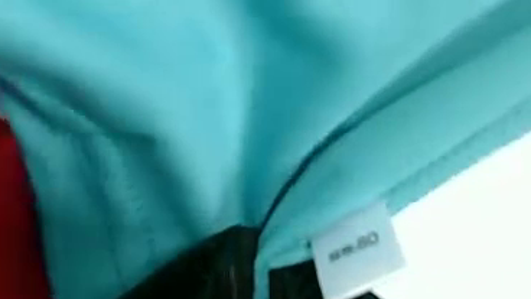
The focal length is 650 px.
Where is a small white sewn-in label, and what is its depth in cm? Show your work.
Position in the image: (351, 250)
Edges: (317, 273), (396, 235)
Size in the image = √((396 - 317)² + (273 - 235)²) = 88 px
Real size ≈ 1.5 cm
Distance from the camera = focal length × real size / size in the image = 650 × 1.5 / 88 = 11.1 cm
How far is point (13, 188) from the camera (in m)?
0.14
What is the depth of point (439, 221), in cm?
16.9
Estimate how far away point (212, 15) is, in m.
0.12
